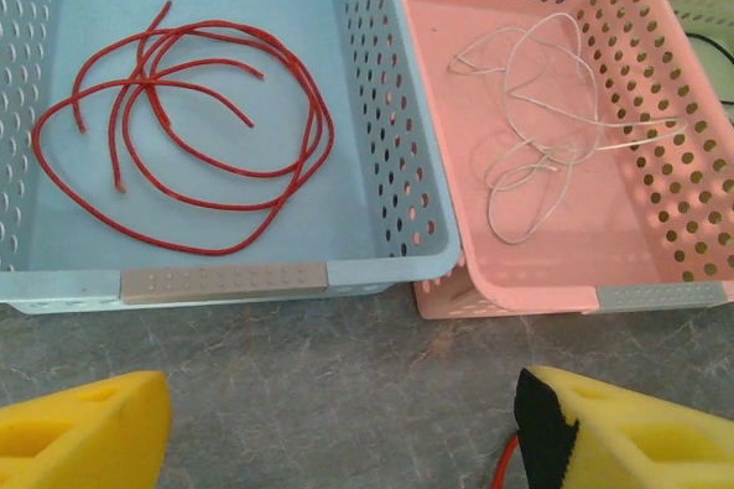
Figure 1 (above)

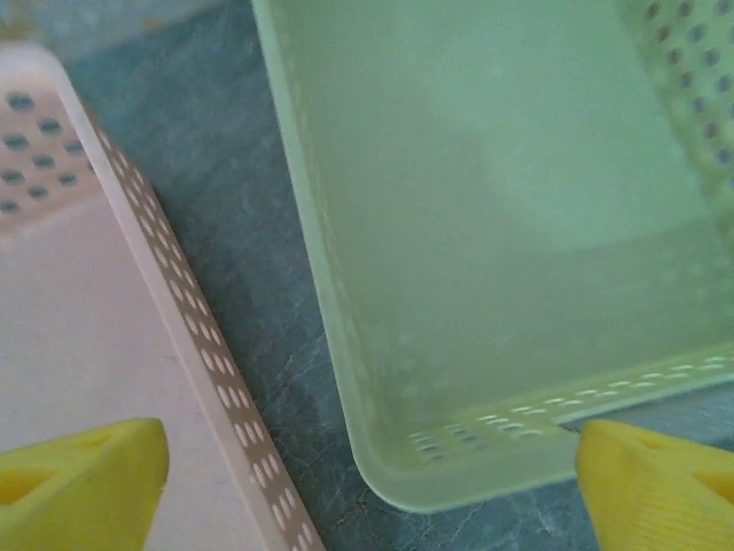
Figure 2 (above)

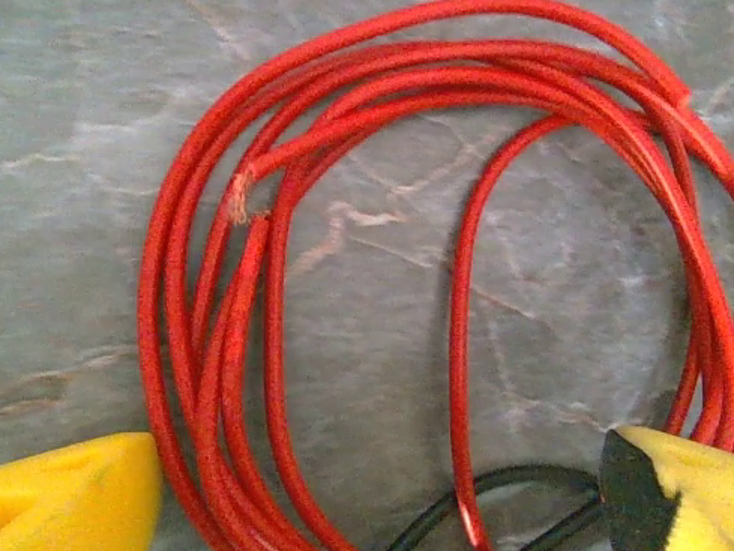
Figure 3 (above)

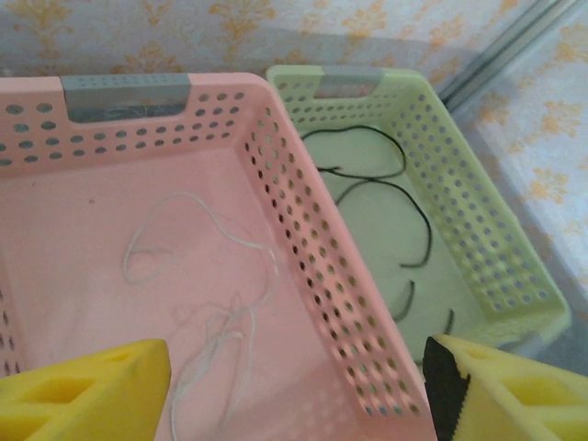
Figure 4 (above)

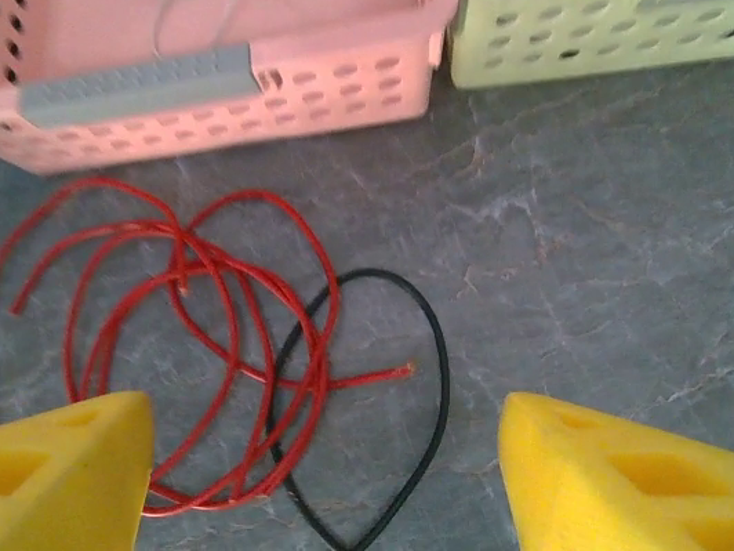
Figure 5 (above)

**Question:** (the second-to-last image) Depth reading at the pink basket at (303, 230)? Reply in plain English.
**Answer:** I'd say 0.286 metres.

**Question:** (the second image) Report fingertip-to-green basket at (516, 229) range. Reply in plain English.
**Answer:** Something like 0.167 metres.

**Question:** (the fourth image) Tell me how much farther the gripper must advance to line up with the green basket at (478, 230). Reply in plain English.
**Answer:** Looks like 0.275 metres.

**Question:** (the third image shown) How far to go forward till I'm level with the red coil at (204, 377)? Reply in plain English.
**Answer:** The red coil at (204, 377): 0.005 metres.

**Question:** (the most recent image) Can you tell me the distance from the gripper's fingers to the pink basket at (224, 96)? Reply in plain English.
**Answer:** Looks like 0.114 metres.

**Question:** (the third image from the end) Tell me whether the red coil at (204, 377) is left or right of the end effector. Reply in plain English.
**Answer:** Left, I think.

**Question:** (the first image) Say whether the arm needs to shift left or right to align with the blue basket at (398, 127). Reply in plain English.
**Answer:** Right, as far as I can tell.

